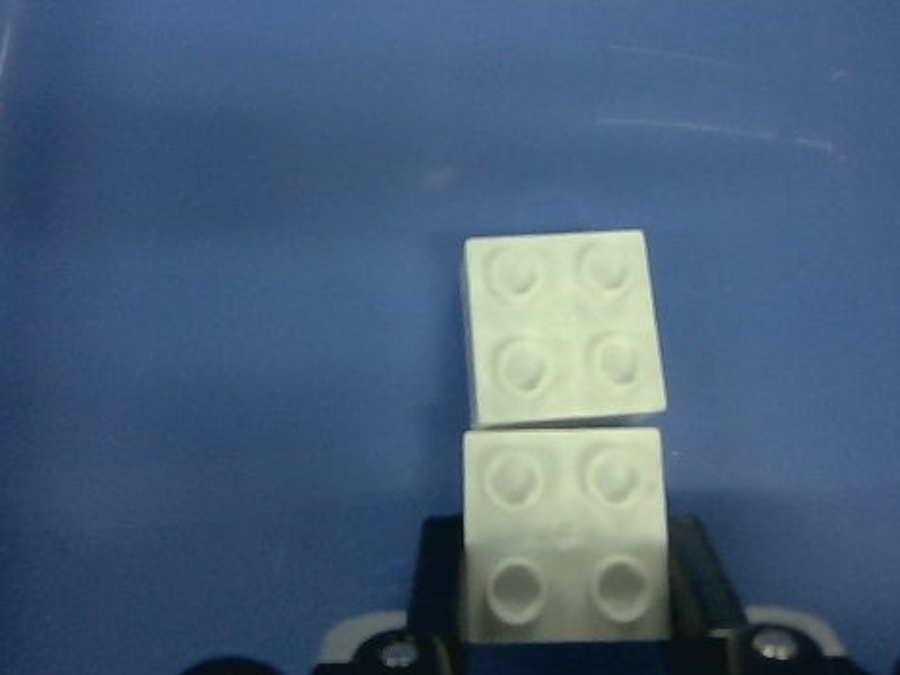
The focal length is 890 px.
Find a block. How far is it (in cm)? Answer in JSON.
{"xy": [566, 506], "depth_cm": 14.3}
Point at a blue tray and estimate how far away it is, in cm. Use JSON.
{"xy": [224, 50], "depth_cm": 18.1}
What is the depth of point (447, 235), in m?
0.174
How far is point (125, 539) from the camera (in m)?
0.150
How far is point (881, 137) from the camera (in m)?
0.191
